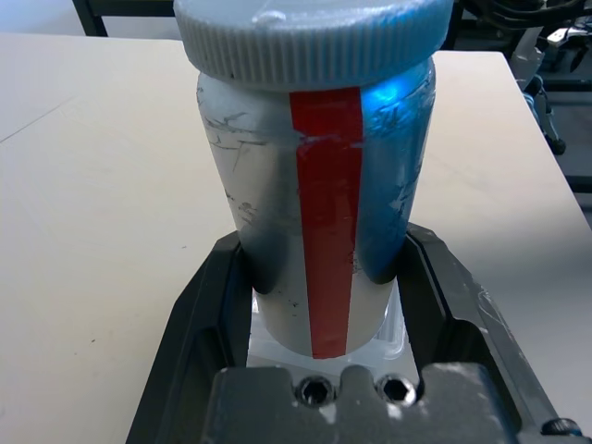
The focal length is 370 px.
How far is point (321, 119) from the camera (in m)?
0.064
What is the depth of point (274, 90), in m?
0.060
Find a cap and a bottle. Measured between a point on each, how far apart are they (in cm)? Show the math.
Cap: at (276, 45), depth ~ 5.5 cm
Bottle: at (315, 90), depth ~ 5.9 cm
Difference across the image ~ 0.8 cm
Depth difference = 5.9 - 5.5 = 0.4 cm
Straight-line distance = sqrt(difference across the image**2 + depth difference**2) = sqrt(0.8**2 + 0.4**2) = 0.9 cm
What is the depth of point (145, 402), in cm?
6.5
